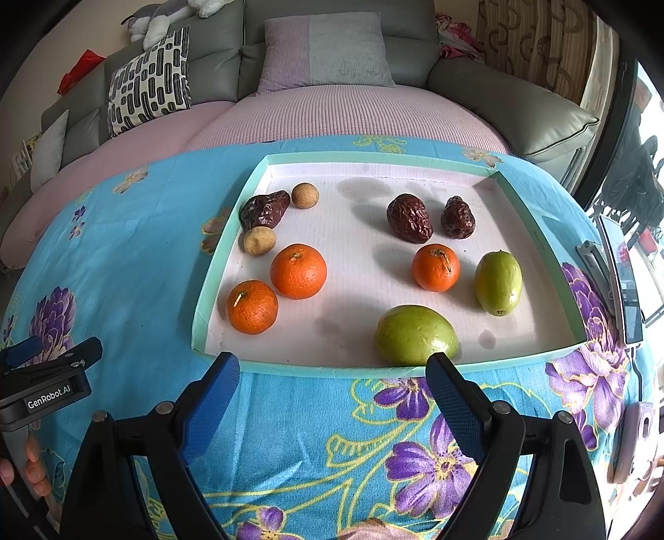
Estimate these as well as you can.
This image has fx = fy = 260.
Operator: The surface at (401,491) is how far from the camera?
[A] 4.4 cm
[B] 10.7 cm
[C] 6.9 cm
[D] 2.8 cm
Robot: [B] 10.7 cm
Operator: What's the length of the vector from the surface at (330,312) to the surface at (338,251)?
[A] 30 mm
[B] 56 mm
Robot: [B] 56 mm
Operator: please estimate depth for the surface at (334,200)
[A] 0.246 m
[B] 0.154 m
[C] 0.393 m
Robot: [A] 0.246 m
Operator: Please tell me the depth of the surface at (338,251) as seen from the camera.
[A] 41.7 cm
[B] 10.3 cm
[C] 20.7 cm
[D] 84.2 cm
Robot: [C] 20.7 cm
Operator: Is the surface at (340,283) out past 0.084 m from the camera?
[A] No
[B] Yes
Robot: [B] Yes
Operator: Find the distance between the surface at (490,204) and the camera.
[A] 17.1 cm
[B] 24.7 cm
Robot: [B] 24.7 cm
